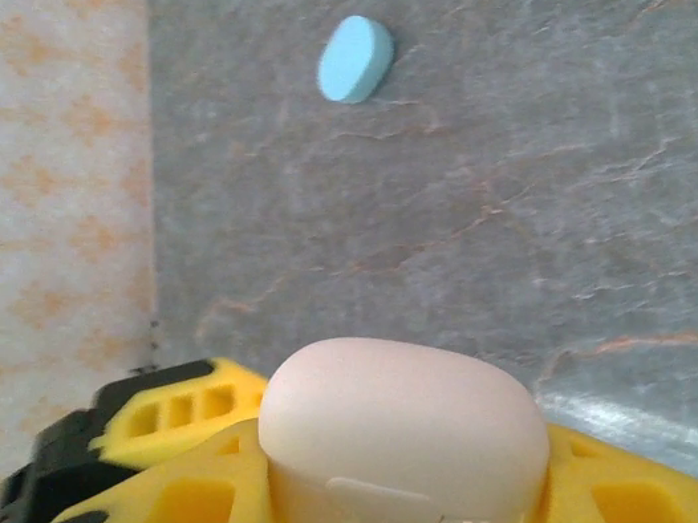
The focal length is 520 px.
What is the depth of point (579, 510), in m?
0.064
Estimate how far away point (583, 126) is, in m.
0.275
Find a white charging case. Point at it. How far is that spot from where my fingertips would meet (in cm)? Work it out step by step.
Where the fingertips would meet: at (416, 452), depth ≈ 9.3 cm
White charging case: at (406, 450), depth ≈ 7.1 cm
Forward = object depth - fingertip depth = 7.1 - 9.3 = -2.2 cm
Right of the fingertips ≈ -0.1 cm
Down from the fingertips ≈ -0.9 cm
Distance = √(forward² + right² + down²) = √((-2.2)² + (-0.1)² + (-0.9)²) = 2.4 cm
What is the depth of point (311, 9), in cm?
39.6
